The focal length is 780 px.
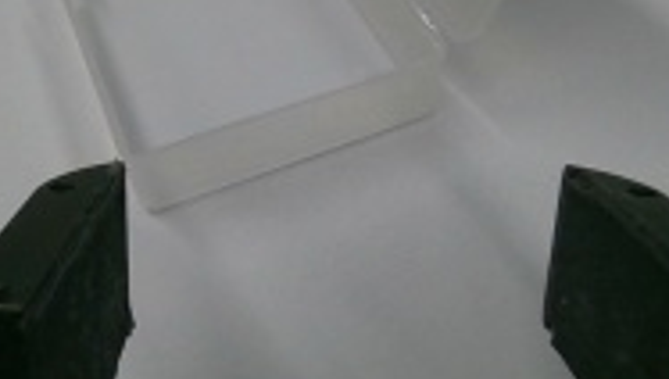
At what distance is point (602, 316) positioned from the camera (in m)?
0.091

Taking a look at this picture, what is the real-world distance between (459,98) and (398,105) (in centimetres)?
1.8

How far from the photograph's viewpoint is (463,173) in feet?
0.546

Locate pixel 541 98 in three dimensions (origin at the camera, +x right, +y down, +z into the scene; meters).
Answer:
(0.046, -0.021, 0.178)

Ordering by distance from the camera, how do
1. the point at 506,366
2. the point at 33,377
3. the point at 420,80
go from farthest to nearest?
the point at 420,80 > the point at 506,366 > the point at 33,377

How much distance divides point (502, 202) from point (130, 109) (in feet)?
0.278

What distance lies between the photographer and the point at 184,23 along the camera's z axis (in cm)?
19.2

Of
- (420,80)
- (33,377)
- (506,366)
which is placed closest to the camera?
(33,377)

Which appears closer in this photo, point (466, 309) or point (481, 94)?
point (466, 309)

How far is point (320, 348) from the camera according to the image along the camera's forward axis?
14.3 centimetres

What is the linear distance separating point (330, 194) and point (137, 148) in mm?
44

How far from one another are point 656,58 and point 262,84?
0.091m

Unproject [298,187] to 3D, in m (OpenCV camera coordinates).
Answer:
(-0.008, 0.000, 0.163)

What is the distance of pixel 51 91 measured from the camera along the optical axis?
0.588 ft

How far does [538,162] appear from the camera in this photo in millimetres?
168

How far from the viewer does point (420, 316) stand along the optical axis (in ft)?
0.483

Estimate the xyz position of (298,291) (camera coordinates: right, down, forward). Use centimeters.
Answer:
(-0.7, 1.9, 15.0)

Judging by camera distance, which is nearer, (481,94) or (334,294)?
(334,294)

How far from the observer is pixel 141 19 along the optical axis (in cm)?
19.3

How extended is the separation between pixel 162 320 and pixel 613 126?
104mm

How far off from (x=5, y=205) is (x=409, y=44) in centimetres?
9.9

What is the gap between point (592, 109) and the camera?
177 millimetres
